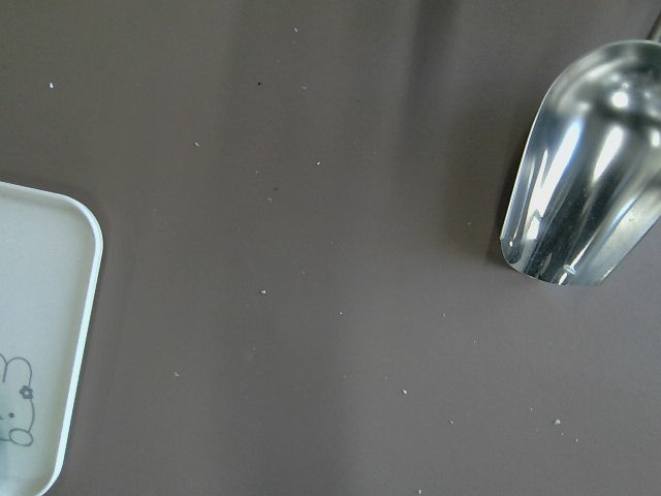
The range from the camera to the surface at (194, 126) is 33.2 cm.
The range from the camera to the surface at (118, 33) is 33.5 cm.
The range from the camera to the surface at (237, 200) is 33.1 cm.
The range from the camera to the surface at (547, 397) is 31.9 cm.
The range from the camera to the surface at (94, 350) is 34.1 cm.
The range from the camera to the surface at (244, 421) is 33.4 cm.
